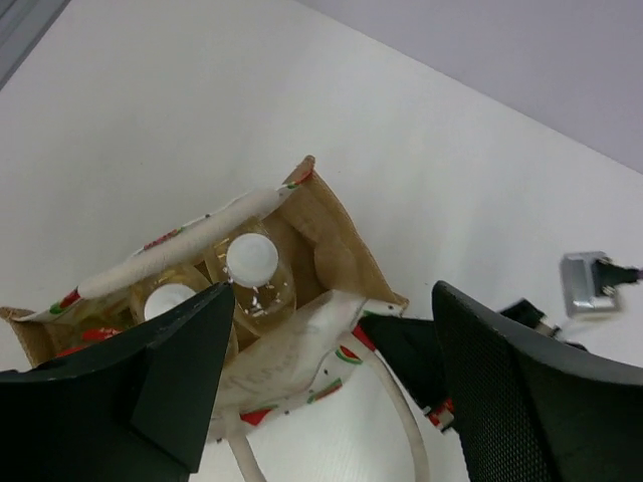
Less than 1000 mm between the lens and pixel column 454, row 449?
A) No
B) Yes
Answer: B)
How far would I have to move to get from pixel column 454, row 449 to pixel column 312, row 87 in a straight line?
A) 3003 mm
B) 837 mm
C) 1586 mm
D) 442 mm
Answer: D)
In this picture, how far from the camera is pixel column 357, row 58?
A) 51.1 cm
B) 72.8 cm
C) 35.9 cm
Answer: A)
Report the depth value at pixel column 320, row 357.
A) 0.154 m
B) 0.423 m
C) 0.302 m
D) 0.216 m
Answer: C)
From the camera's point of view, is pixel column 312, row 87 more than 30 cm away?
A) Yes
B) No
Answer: A)
